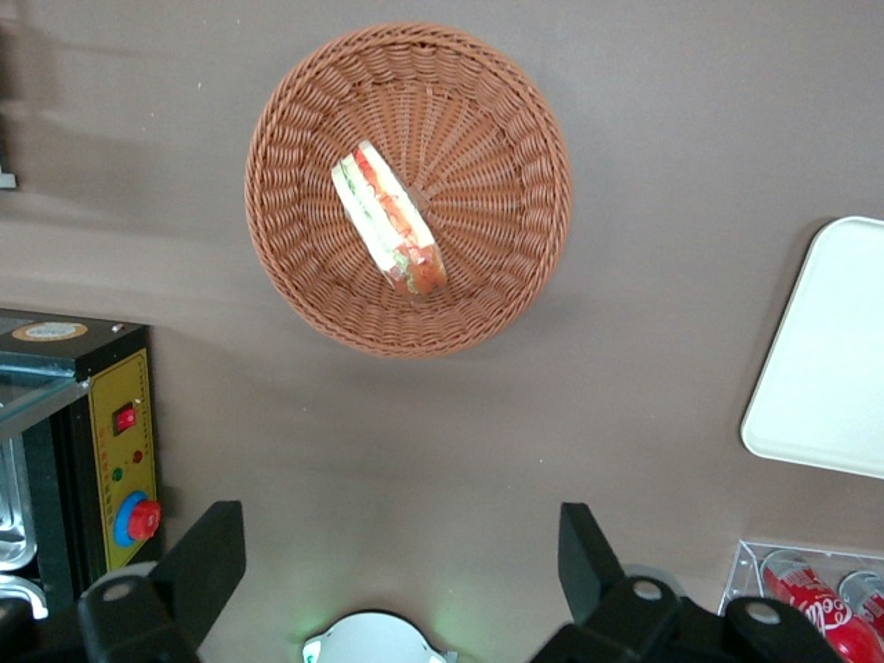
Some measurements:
Can you tell how far the sandwich is from the camera, in inches?
approx. 17.1 inches

Where in the image can you see the basket?
<511, 125>

